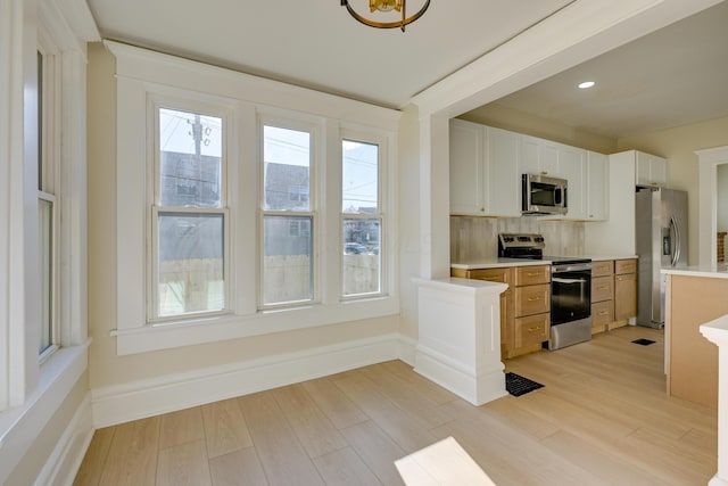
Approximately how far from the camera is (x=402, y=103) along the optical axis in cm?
315

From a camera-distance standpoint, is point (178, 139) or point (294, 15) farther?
point (178, 139)

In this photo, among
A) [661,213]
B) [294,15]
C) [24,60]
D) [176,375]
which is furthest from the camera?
[661,213]

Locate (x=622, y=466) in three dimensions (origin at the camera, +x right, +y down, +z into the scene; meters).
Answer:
(1.34, 1.16, 1.68)

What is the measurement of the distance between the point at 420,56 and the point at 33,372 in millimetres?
2774

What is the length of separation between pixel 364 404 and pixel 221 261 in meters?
1.54

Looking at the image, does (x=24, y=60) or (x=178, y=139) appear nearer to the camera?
(x=24, y=60)

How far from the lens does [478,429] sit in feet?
6.68

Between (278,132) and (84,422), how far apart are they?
2.37m

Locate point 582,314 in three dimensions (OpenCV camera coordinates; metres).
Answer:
(2.51, 0.82, 3.72)

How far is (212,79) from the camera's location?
2.42 meters

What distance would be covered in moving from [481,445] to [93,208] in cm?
282

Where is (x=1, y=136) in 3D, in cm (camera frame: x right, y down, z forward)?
(-131, -39, 117)

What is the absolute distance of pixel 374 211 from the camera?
3246 millimetres

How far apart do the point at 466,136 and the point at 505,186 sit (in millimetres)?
735

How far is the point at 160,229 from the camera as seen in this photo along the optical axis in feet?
7.70

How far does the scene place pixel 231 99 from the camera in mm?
2510

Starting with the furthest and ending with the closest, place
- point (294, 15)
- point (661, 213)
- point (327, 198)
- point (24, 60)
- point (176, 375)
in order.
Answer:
point (661, 213)
point (327, 198)
point (176, 375)
point (294, 15)
point (24, 60)

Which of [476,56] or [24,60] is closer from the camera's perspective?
[24,60]

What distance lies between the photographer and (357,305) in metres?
3.05

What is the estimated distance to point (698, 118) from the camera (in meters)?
4.29

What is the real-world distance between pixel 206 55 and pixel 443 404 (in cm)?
304

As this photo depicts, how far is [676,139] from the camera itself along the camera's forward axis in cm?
464
